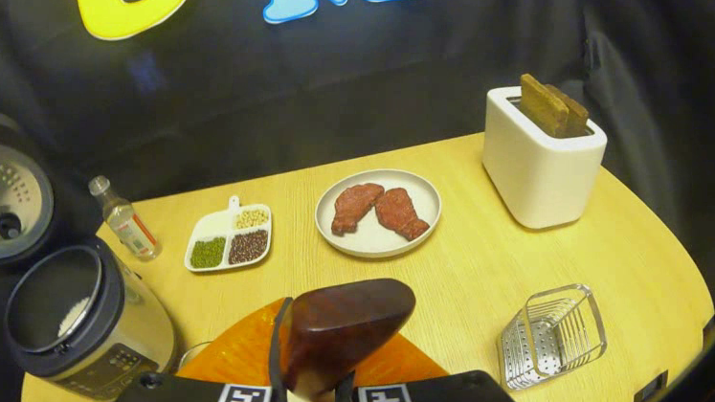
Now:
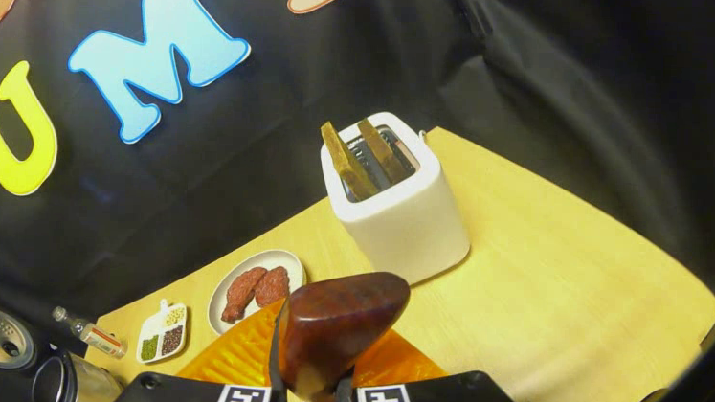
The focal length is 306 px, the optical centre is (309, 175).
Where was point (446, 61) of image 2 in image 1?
[557, 73]
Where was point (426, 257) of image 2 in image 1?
[563, 200]
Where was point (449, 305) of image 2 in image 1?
[568, 252]
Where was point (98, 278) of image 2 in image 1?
[144, 159]
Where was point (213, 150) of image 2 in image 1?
[354, 62]
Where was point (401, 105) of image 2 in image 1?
hidden
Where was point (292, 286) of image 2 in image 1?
[421, 206]
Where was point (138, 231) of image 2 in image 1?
[228, 116]
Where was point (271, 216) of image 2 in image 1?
[373, 143]
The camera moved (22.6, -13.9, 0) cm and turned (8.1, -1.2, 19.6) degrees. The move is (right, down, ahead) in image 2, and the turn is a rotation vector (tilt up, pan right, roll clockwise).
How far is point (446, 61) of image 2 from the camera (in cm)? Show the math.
In image 1: (557, 73)
Lens distortion: too large to triangulate
Estimated depth ≈ 64.3 cm
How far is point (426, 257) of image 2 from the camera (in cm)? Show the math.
In image 1: (563, 200)
Lens distortion: too large to triangulate
Estimated depth ≈ 30.1 cm
